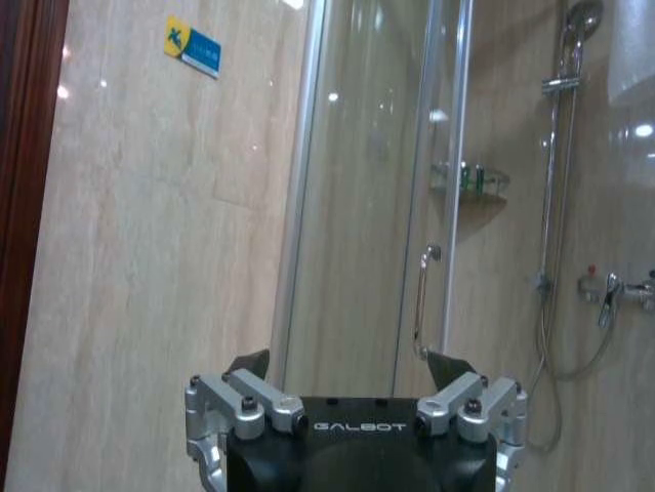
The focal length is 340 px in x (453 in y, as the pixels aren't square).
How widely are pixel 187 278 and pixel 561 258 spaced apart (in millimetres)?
1124

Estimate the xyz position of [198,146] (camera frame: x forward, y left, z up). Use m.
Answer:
(0.734, 0.283, 0.164)

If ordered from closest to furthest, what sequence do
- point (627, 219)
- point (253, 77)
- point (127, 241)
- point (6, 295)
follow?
point (6, 295)
point (127, 241)
point (253, 77)
point (627, 219)

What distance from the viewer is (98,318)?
631 millimetres

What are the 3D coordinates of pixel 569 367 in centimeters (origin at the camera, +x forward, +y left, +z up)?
(102.6, -75.9, -28.6)

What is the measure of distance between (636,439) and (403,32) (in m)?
1.033

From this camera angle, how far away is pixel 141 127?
66.7 cm

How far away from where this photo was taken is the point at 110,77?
63.3 centimetres

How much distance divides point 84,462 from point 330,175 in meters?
0.665

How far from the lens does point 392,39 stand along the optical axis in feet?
2.344

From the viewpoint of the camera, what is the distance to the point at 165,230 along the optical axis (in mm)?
699

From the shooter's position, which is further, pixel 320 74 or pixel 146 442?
pixel 320 74

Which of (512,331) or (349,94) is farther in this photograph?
(512,331)

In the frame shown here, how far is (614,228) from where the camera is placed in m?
0.976

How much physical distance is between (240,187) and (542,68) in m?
1.109

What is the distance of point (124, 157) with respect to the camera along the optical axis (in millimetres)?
651

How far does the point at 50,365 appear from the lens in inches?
23.23

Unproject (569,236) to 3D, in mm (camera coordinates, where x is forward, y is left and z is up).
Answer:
(1062, -783, 24)

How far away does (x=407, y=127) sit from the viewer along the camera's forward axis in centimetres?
64.8

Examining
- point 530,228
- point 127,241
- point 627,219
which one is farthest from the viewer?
point 530,228

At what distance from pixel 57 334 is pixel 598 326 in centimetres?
135.1

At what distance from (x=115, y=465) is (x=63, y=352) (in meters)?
0.198

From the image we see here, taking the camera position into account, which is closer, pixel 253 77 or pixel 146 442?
pixel 146 442
